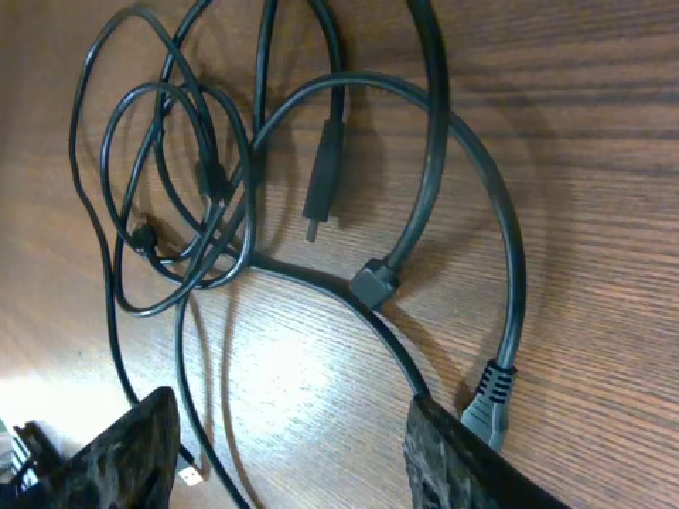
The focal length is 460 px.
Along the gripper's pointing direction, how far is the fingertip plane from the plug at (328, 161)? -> 4.7 in
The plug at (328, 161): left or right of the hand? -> right
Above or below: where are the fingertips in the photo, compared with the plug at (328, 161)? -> below
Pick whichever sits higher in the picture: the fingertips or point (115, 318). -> point (115, 318)
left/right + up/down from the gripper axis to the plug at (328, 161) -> right 0.5 in, up 1.0 in
